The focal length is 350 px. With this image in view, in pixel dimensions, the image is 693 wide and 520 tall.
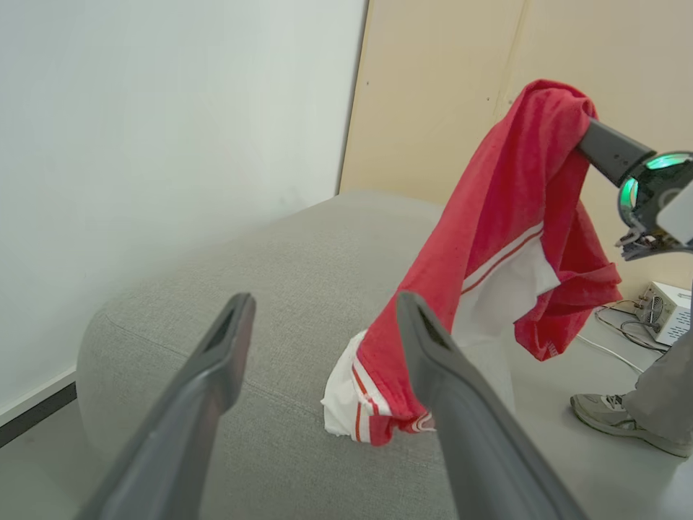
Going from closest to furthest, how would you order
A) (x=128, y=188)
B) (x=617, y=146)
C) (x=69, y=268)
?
(x=617, y=146), (x=69, y=268), (x=128, y=188)

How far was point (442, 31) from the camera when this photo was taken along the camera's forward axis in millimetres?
1318

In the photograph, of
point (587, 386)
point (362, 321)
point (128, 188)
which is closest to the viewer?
point (362, 321)

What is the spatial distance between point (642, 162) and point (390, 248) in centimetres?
47.2

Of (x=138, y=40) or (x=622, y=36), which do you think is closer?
(x=138, y=40)

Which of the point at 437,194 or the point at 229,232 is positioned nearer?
the point at 229,232

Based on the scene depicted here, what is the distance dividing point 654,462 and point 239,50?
1.346 m

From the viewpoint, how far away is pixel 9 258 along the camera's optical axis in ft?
1.602

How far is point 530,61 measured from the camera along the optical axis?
1295mm

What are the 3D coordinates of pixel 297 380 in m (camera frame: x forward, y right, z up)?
(0.366, -0.051, -0.129)

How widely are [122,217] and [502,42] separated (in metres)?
1.359

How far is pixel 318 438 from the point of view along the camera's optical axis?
1.100 feet

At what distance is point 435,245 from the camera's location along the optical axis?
250 millimetres

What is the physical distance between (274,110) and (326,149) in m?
0.445

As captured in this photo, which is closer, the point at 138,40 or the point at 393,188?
the point at 138,40

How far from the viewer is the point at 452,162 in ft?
4.775

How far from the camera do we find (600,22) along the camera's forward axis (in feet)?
3.976

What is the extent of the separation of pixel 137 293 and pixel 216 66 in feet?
1.941

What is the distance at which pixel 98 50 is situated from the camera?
0.542m

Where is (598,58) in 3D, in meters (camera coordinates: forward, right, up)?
(1.250, 0.857, 0.685)

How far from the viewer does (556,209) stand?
0.253 meters

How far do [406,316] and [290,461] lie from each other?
0.310 m

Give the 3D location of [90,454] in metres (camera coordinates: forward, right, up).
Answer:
(0.554, -0.449, -0.343)
